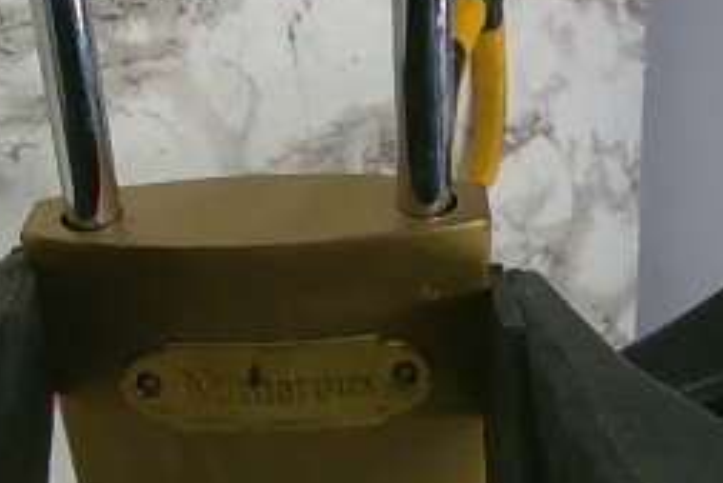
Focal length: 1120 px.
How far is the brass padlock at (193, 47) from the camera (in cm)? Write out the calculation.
Actual size: about 4.6 cm
Opposite edges: (40, 55), (446, 35)
Size in pixels = sqrt((446 - 40)^2 + (55 - 35)^2) = 406 px
Depth = focal length * actual size / size in pixels = 1120 * 4.6 / 406 = 12.7 cm
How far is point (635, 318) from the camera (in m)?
0.749
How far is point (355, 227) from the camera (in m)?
0.133
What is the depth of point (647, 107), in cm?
75.7
